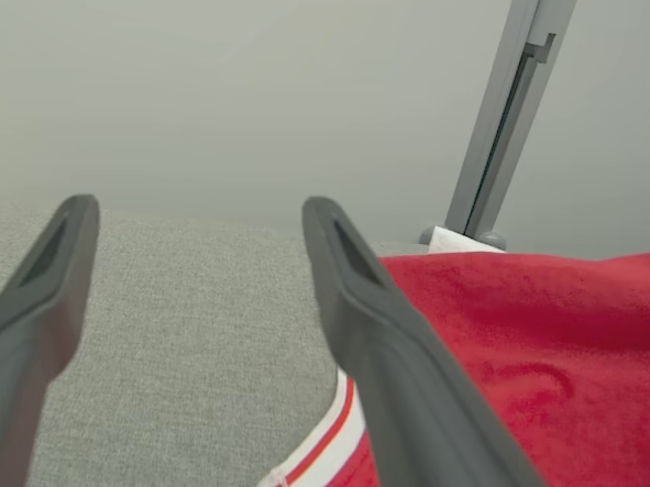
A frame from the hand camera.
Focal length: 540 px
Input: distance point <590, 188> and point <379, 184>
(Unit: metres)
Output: About 0.260 metres, straight-line.
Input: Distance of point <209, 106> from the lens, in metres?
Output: Approximately 0.652 metres.
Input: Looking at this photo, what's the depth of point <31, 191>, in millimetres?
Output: That's 688 millimetres.
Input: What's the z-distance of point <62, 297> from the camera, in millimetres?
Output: Depth: 78 millimetres.
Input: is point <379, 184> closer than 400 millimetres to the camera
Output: no
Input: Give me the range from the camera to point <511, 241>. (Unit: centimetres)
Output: 78.7 centimetres or so.
